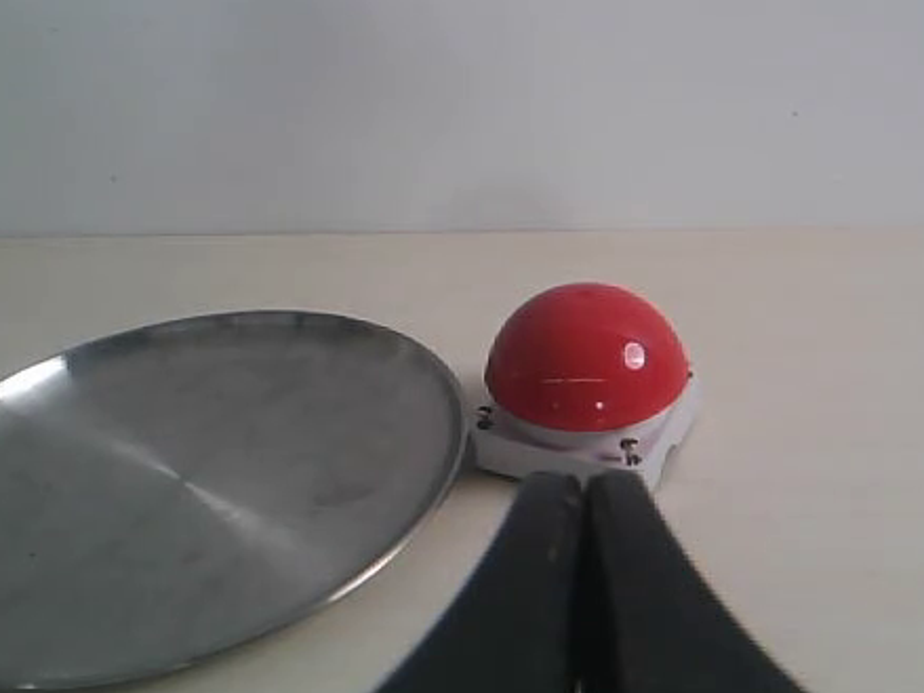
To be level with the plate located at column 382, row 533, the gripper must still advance 26.8 cm.
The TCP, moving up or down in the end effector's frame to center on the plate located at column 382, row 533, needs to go 18.6 cm down.
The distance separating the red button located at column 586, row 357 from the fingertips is 33.1 cm.
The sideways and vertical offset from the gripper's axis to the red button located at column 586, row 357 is 0.8 cm right and 12.4 cm down.
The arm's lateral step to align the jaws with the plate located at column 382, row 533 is 7.8 cm left.
